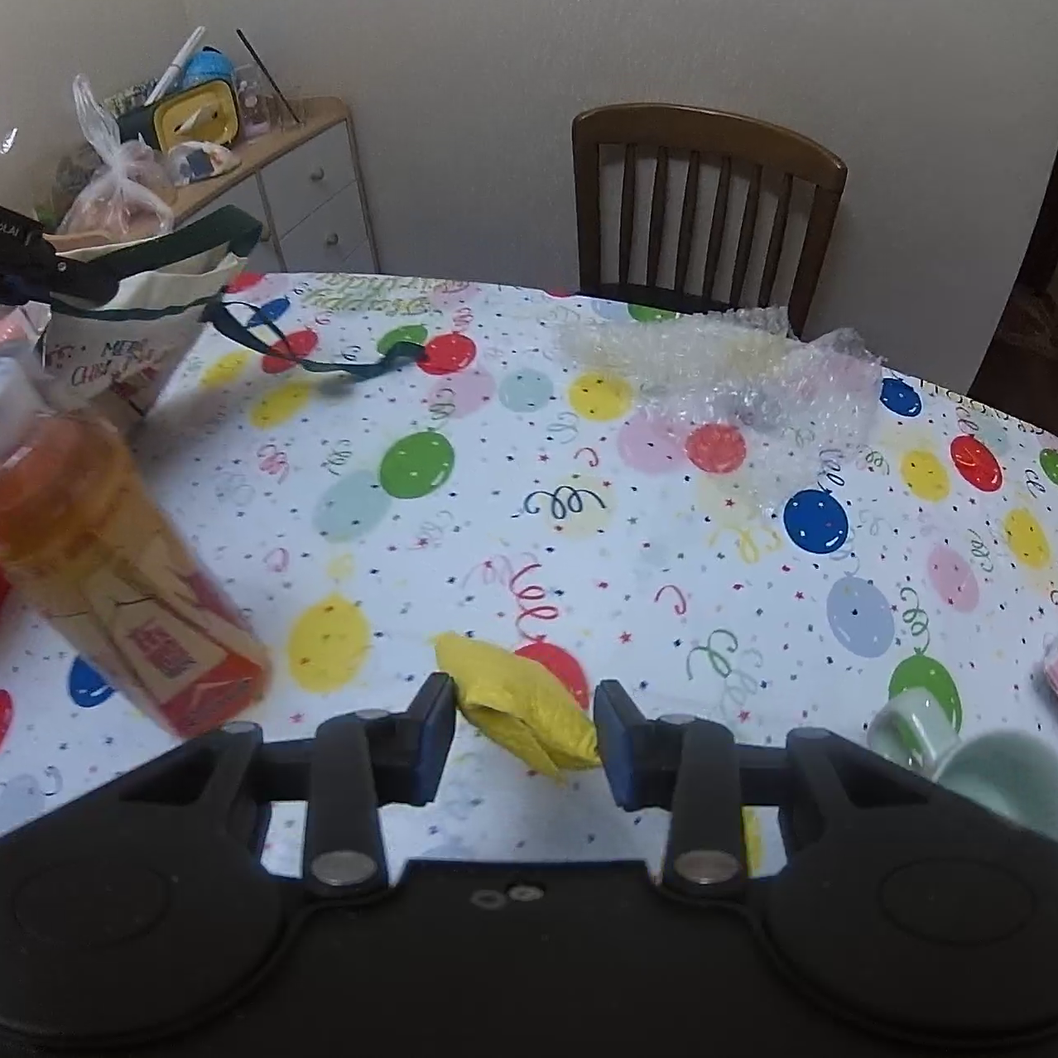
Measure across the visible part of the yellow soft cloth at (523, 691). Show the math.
Physical size ≈ 2.3 cm
Opposite edges: (491, 737), (542, 666)
Apparent size = √((542 - 491)² + (737 - 666)²) = 87 px
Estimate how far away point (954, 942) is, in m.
0.041
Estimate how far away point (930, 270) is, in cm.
84.1
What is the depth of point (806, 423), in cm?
34.1
